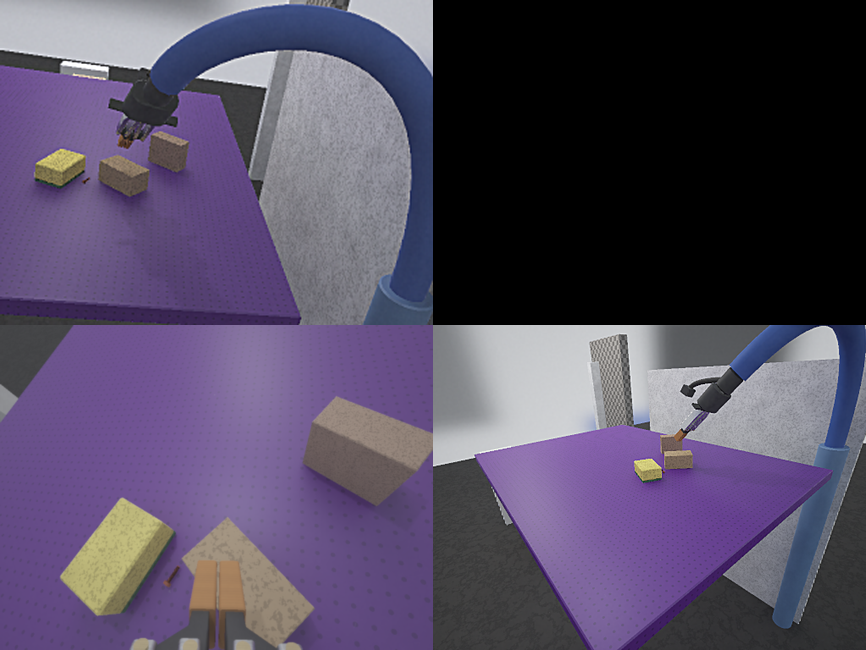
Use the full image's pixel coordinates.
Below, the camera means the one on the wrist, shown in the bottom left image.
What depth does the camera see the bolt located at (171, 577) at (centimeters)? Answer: Close to 20.8 cm.
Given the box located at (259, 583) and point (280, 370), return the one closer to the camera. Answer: That's the box located at (259, 583).
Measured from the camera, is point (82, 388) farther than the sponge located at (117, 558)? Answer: Yes.
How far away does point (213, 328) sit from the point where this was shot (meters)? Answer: I'd estimate 0.401 m.
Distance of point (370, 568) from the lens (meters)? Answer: Depth: 0.182 m.
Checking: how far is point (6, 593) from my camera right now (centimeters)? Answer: Depth: 24.5 cm.
